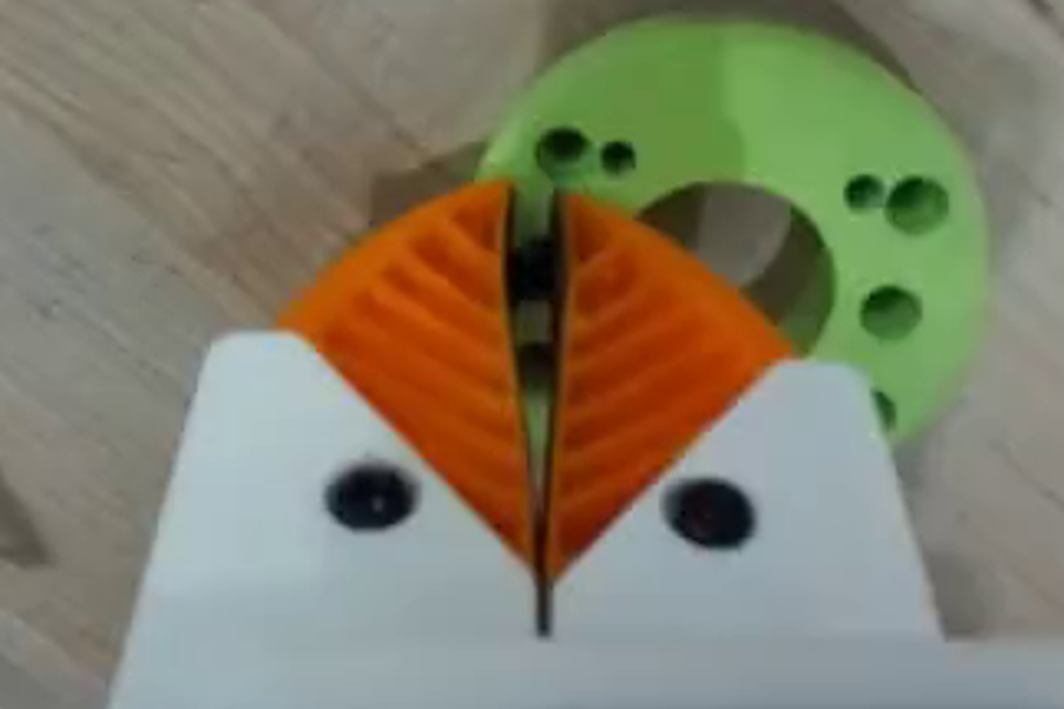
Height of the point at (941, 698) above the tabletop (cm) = 14.8
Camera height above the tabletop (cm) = 21.1
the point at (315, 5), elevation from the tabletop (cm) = 0.0
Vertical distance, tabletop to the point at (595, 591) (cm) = 13.4
